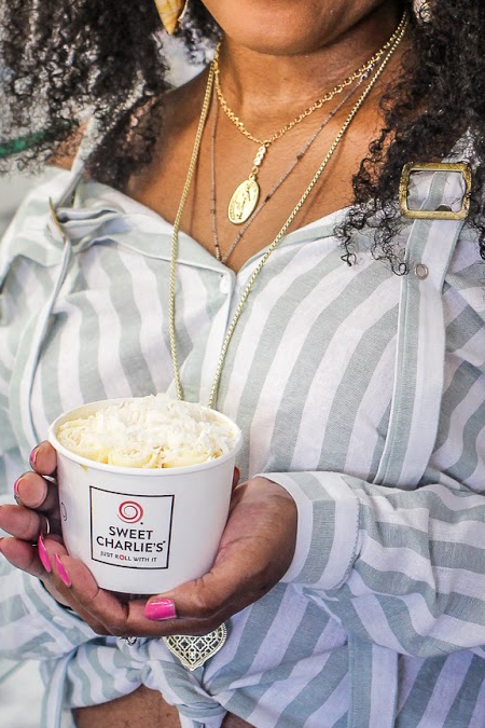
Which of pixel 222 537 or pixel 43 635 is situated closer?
pixel 222 537

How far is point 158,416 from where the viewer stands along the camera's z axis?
1.28 m

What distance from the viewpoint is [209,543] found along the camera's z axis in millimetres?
1256

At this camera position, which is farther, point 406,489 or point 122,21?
point 122,21

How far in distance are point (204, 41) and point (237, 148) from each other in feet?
0.87

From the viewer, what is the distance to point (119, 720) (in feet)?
5.07

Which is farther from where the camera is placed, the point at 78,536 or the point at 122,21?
the point at 122,21

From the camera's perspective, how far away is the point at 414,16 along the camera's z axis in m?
1.50

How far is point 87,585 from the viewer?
1.26 metres

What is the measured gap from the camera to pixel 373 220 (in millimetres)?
1424

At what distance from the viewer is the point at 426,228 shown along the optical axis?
141 cm

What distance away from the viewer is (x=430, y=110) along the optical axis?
4.69 ft

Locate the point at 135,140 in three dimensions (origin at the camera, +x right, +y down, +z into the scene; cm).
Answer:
(-10, -21, 167)

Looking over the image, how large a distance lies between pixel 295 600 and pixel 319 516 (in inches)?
5.1

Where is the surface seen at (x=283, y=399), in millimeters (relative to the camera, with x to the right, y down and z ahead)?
(33, 28, 1423)

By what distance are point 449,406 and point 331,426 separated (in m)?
0.09

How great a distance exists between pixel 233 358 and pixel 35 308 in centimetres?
22

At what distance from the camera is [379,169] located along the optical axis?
1440mm

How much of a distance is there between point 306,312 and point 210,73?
0.34 m

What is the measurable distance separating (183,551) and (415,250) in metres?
0.33

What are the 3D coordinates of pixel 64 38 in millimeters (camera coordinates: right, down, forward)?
(-171, -311, 1718)
